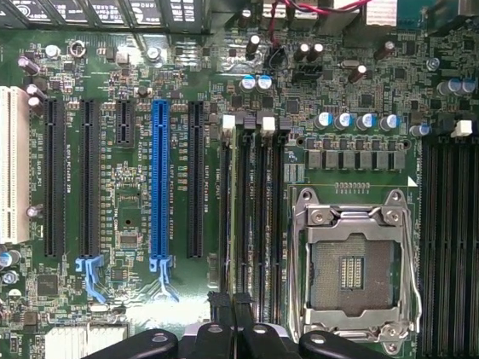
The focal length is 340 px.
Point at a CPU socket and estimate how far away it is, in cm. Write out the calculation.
Pixel: (352, 290)
Opposite edges: (288, 269), (415, 272)
Apparent size = √((415 - 288)² + (272 - 269)²) = 127 px
True size ≈ 8.0 cm
Distance = focal length × true size / apparent size = 340 × 8.0 / 127 = 21.4 cm
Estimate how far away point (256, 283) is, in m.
0.204
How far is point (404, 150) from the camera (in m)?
0.208
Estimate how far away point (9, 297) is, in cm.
19.9
